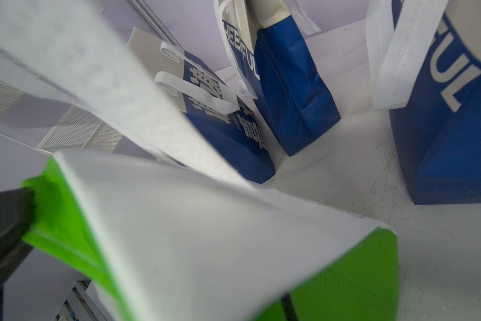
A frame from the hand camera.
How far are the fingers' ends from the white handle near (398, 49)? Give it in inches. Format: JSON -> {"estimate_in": 6.1}
